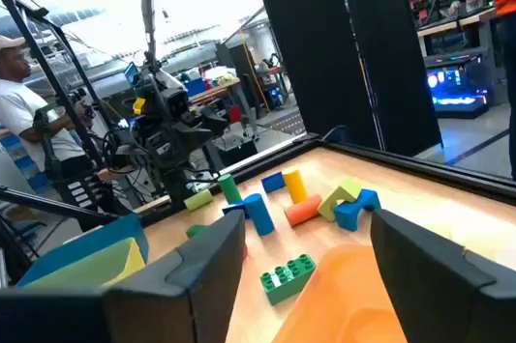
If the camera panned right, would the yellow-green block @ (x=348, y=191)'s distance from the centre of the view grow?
No
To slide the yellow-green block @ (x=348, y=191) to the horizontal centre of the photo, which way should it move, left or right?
Left
